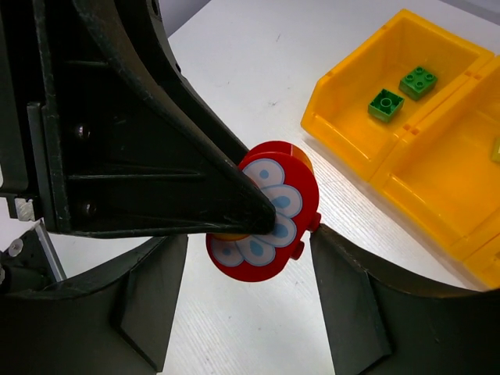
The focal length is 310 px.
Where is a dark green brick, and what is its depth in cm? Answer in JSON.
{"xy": [419, 81], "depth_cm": 38.6}
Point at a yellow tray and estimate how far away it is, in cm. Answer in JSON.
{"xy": [408, 42], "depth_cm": 38.4}
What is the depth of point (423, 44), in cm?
36.9
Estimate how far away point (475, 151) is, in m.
0.358
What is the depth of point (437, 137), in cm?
36.6
